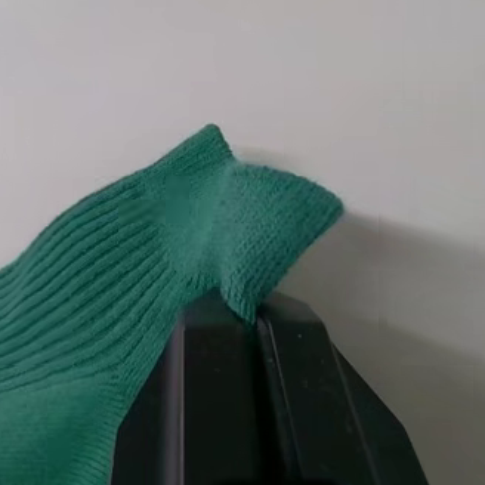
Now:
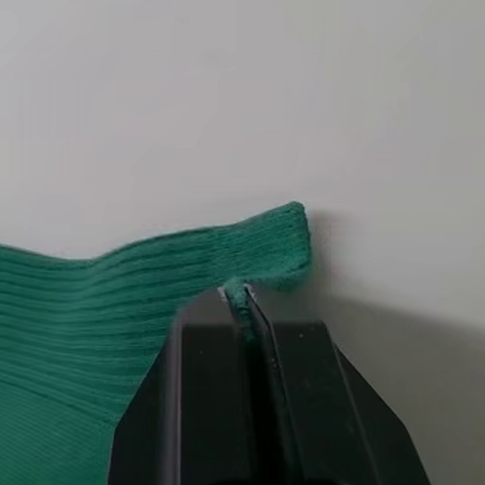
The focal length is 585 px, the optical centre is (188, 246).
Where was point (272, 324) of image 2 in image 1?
on the gripper
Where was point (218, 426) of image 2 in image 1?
on the gripper
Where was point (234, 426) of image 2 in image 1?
on the gripper
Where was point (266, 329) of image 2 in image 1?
on the gripper
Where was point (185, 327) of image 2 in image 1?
on the gripper
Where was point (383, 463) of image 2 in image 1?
on the gripper
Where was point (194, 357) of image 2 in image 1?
on the gripper
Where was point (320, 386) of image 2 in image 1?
on the gripper
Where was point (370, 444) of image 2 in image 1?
on the gripper
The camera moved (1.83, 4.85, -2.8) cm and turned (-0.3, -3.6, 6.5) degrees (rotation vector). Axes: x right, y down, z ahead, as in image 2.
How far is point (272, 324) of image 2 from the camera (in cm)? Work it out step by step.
Match in image 1: it moves with the camera, so can't triangulate
Depth ~ 7.4 cm
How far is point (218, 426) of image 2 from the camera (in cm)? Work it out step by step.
Match in image 1: it moves with the camera, so can't triangulate
Depth ~ 6.0 cm
